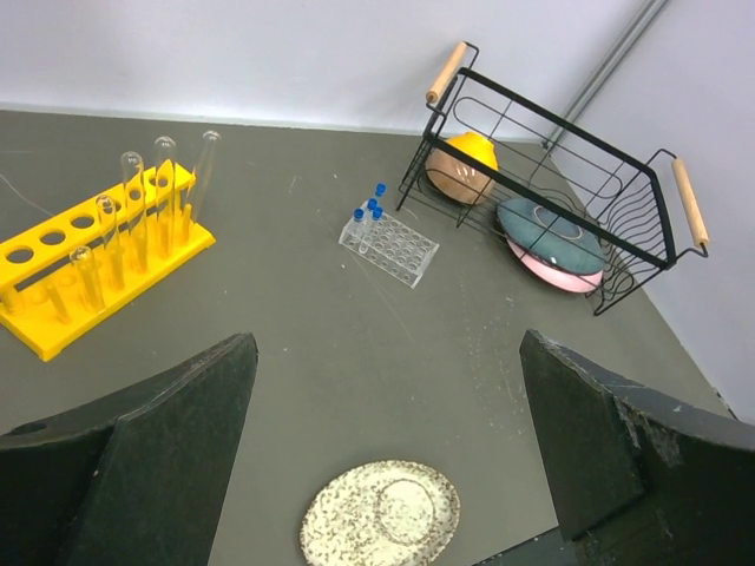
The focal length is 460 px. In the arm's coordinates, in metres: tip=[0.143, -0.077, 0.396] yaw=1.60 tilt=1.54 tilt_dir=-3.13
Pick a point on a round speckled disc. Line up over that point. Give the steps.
Round speckled disc: at (386, 513)
Spot straight below the gripper: (258, 541)
Offset right in the picture ≈ 0.127 m
Offset up in the picture ≈ 0.033 m
Picture right, in the arm's axes = (cos(yaw), sin(yaw)) = (cos(1.60), sin(1.60)) = (-0.029, 1.000)
Picture up, in the arm's axes = (-sin(yaw), cos(yaw)) = (-1.000, -0.029)
Move = offset right × picture right + offset up × picture up = 0.127 × (-0.029, 1.000) + 0.033 × (-1.000, -0.029) = (-0.037, 0.126) m
Goal = tip + move = (0.143, -0.077) + (-0.037, 0.126) = (0.106, 0.049) m
Distance to move = √((-0.037)² + 0.126²) = 0.131 m
Already lined up (within 0.02 m)? 0.131 ≥ 0.02, so no
